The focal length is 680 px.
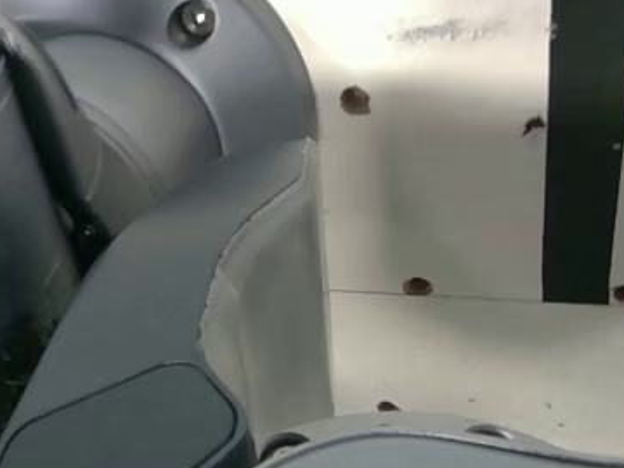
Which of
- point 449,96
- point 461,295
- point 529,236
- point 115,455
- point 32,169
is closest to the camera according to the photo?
point 115,455

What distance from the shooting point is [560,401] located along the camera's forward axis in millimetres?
245

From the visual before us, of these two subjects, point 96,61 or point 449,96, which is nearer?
point 96,61

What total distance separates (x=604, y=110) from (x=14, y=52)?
14.2 centimetres

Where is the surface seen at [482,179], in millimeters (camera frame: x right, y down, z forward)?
(50, -16, 197)

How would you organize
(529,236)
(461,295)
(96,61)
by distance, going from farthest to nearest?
(461,295) > (529,236) > (96,61)

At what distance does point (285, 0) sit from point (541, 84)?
7.1cm

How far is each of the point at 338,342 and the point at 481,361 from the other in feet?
0.169

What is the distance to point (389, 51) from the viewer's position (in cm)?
18.0

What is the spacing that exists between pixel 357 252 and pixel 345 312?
0.095 ft

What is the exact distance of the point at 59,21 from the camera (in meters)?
0.171

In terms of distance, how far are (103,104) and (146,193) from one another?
2.3 centimetres

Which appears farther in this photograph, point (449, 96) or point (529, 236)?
point (529, 236)

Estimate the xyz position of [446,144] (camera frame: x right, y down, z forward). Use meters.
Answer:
(0.039, -0.026, 0.193)

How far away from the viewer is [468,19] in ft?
0.559

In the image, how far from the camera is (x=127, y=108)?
0.155m

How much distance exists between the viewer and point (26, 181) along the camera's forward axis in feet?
0.363

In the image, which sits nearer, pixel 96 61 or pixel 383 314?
pixel 96 61

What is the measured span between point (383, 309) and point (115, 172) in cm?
12.5

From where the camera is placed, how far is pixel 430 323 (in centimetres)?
23.7

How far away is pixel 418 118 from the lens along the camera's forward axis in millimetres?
191

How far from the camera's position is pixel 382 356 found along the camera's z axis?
0.253m

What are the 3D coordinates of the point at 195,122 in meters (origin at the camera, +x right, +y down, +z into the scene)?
(-0.030, -0.029, 0.173)
